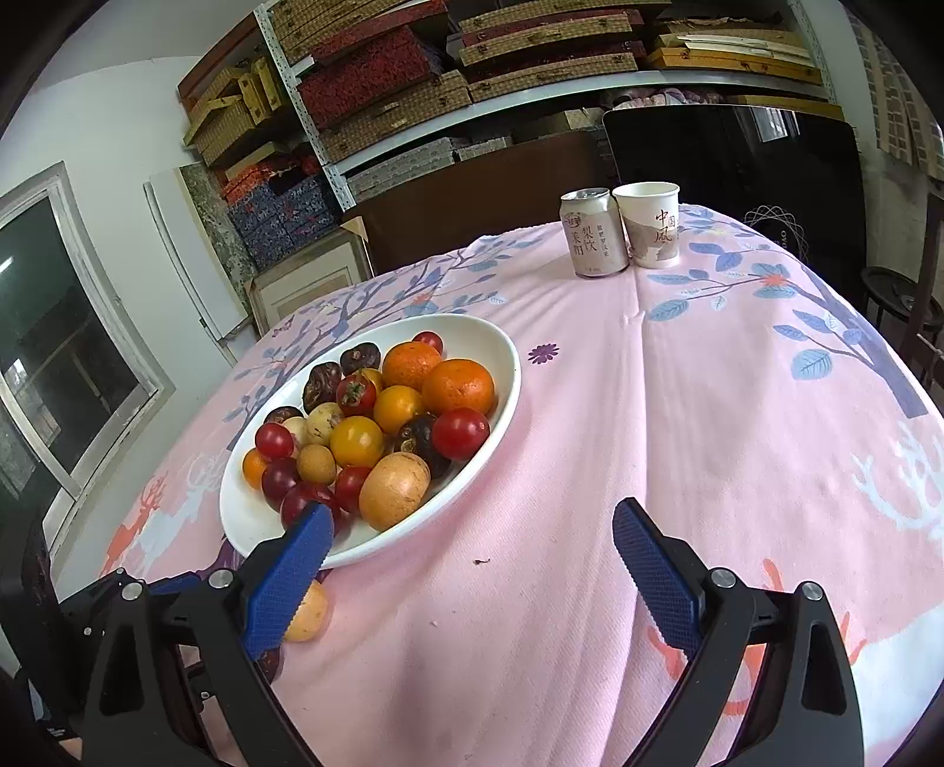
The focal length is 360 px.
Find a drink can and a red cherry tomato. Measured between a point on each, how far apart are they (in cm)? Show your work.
Drink can: at (591, 222), depth ~ 31.9 cm
Red cherry tomato: at (460, 429), depth ~ 18.5 cm
Difference in the image plane ~ 23.0 cm
Depth difference = 31.9 - 18.5 = 13.4 cm
Straight-line distance = sqrt(difference in the image plane**2 + depth difference**2) = sqrt(23.0**2 + 13.4**2) = 26.6 cm
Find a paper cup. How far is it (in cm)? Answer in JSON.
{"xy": [647, 203], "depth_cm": 28.3}
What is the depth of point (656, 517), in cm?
14.9
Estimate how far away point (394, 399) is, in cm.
23.5
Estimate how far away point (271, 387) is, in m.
0.44
